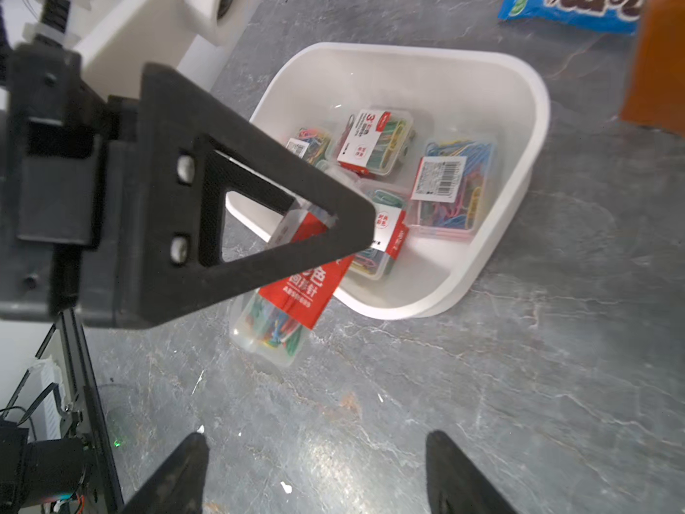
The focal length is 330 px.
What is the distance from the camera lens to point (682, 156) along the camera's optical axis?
0.20 m

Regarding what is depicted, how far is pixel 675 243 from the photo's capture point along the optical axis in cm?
18.8

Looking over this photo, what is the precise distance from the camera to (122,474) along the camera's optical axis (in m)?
0.36

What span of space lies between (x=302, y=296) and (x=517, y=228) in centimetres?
17.4

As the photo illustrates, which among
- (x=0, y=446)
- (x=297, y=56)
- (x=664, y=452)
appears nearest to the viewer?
(x=664, y=452)

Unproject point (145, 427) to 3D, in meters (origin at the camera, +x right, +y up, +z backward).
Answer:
(-0.231, -0.185, -0.365)

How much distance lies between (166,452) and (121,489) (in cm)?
8.6

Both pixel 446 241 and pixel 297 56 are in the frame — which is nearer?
pixel 446 241

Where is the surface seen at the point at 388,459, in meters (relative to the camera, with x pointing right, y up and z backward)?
(0.030, -0.128, -0.226)

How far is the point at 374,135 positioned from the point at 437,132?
0.05m

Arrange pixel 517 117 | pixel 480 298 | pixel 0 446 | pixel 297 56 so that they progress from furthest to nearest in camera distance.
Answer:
pixel 0 446 → pixel 297 56 → pixel 480 298 → pixel 517 117

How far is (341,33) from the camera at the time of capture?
385 millimetres

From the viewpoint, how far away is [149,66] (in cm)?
8.0

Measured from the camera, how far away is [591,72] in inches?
9.18

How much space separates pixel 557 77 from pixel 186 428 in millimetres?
433

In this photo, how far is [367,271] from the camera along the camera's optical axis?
0.25m

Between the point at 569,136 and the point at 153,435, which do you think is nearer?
the point at 569,136

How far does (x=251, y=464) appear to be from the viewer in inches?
10.97

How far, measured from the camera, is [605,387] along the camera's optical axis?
184mm

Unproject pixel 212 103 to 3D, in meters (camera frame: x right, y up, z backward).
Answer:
(-0.037, 0.040, -0.089)

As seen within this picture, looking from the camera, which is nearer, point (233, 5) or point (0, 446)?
point (233, 5)

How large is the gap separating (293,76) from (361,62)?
0.255ft

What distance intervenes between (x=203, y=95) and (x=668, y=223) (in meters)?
0.24
